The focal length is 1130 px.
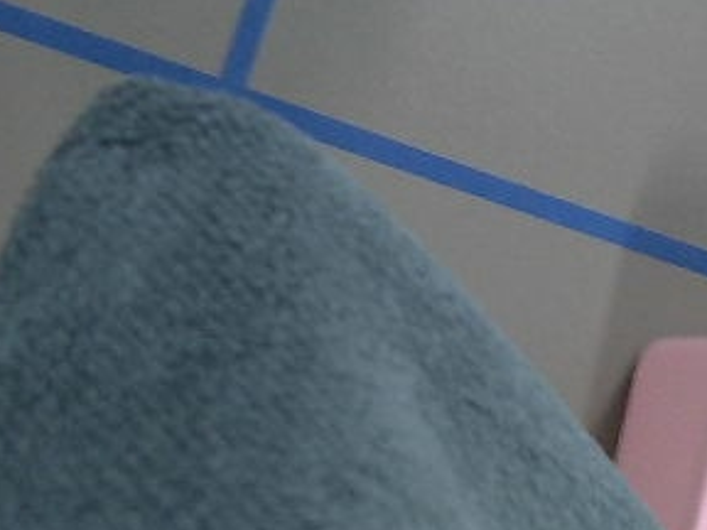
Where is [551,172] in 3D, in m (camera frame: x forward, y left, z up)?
(0.444, -0.078, 0.036)

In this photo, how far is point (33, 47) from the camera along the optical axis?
0.42m

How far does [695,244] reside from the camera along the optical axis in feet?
1.49

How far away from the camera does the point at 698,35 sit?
0.45 metres

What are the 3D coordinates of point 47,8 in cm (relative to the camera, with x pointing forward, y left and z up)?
(41.8, 10.7, 9.0)

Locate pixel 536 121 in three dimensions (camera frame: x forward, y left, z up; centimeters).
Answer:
(44.3, -7.1, 5.6)

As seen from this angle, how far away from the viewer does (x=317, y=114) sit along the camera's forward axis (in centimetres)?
43.1

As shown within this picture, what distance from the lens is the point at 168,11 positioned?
0.42 m

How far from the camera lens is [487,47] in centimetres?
44.0

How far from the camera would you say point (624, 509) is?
0.532ft

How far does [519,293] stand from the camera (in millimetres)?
442

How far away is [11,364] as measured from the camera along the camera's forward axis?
5.37 inches
